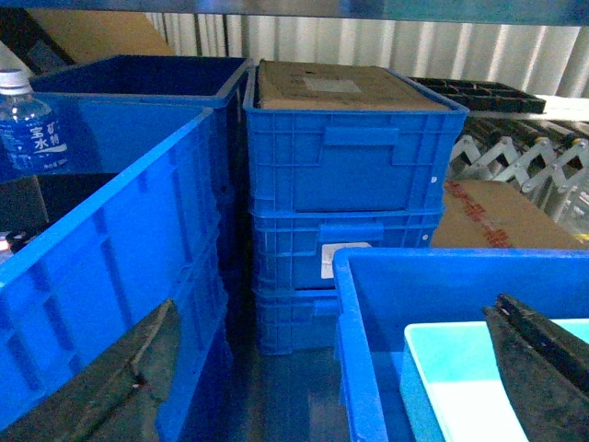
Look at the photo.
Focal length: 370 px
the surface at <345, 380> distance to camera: 30 cm
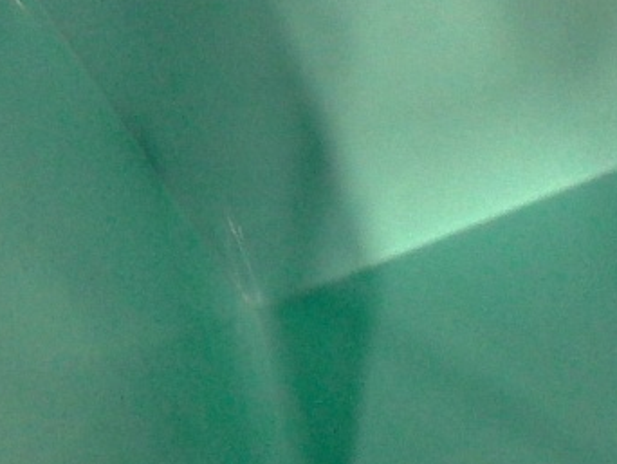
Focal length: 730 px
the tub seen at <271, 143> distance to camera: 20 cm
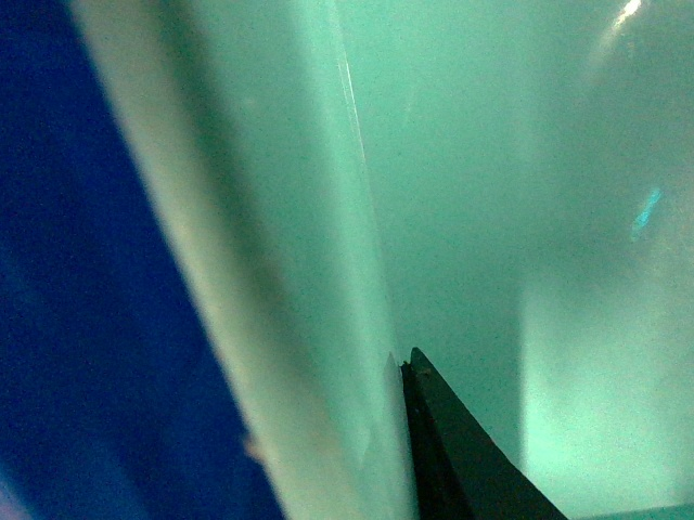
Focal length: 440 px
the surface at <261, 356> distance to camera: 7 cm
